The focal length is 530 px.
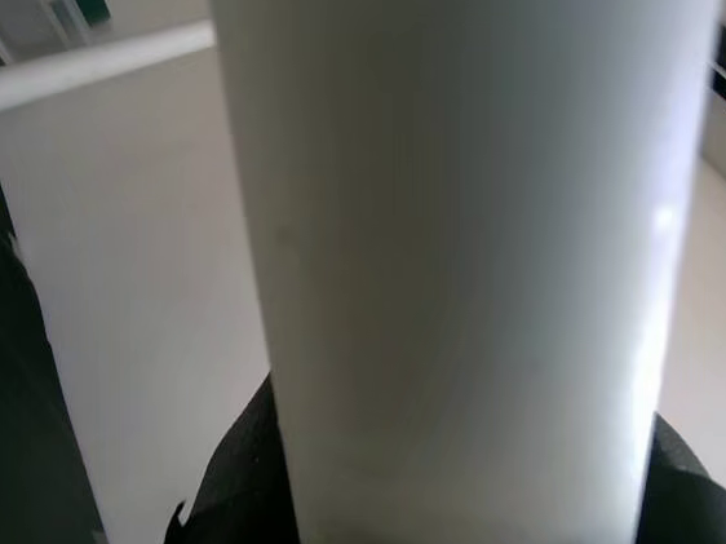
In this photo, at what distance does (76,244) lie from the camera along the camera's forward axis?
0.817m

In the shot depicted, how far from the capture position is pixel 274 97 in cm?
5.3

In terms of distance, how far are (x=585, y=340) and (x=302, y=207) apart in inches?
1.26

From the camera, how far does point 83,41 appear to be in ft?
3.142

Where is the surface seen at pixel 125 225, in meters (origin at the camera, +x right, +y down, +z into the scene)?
(-0.367, -0.072, 0.834)

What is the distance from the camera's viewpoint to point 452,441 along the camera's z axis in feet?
0.187

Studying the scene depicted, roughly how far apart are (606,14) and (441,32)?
0.049ft

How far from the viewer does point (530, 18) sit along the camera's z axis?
4.5 cm

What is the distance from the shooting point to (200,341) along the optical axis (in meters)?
0.780

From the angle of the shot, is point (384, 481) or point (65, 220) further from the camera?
point (65, 220)

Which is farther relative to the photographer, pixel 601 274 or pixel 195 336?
pixel 195 336

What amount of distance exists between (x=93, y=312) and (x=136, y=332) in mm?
71

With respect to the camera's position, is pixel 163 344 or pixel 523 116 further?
pixel 163 344

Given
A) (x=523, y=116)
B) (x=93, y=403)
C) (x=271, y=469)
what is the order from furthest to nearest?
(x=93, y=403) > (x=271, y=469) > (x=523, y=116)

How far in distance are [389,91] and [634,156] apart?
0.025 m

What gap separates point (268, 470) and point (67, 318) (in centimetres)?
82.5

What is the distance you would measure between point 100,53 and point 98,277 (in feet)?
1.328

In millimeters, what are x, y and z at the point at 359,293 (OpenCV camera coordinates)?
(0, 2, 53)

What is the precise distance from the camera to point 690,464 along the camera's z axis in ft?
0.219

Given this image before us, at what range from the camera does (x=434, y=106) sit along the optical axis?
0.048 meters

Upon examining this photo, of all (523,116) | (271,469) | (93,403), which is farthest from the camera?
(93,403)

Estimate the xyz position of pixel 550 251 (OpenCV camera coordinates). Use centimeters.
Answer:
(1.8, -0.2, 5.0)

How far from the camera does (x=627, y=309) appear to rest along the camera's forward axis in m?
0.055
